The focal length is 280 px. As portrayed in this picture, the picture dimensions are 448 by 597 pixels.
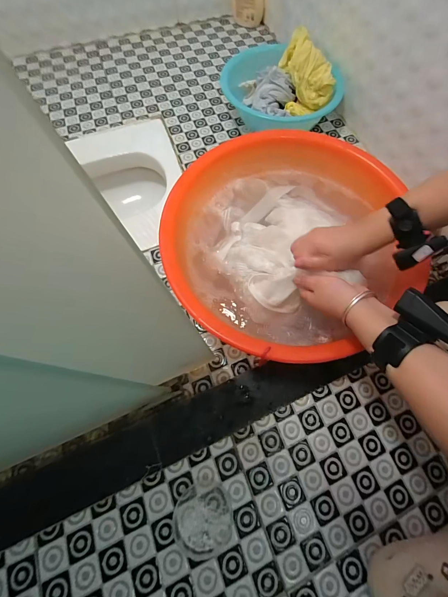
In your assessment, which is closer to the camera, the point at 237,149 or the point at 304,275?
the point at 304,275

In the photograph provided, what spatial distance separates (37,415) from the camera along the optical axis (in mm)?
564

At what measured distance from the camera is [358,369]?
515mm

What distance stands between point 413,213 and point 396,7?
0.46 meters

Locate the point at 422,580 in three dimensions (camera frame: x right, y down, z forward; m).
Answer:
(0.262, 0.358, 0.393)

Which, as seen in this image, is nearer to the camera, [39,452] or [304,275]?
[304,275]

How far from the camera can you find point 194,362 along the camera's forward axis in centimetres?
54.9

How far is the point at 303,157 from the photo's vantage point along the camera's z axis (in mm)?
589

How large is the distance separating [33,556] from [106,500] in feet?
0.36

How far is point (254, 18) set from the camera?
82.5 centimetres

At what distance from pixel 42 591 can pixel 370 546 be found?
46.7 centimetres

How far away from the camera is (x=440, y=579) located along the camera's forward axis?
38.6 cm

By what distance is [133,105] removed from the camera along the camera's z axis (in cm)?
80.6

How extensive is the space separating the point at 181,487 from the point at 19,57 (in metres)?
1.25

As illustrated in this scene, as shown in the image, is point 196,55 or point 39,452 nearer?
point 39,452

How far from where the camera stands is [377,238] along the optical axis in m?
0.38

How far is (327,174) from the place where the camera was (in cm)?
59.2

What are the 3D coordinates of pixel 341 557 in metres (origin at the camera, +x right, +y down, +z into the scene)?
(0.180, 0.373, 0.458)

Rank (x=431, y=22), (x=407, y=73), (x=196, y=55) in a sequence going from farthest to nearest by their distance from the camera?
(x=196, y=55), (x=407, y=73), (x=431, y=22)

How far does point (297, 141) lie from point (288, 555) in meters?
0.73

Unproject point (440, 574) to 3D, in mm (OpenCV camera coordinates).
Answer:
(285, 349, 387)

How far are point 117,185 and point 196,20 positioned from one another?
0.64m

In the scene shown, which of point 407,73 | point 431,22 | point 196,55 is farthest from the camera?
point 196,55
